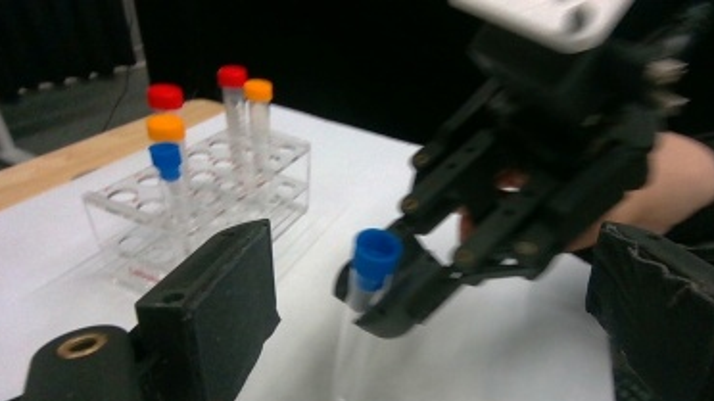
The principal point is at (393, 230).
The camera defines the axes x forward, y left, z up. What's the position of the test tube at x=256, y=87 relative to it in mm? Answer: (330, 109, 114)
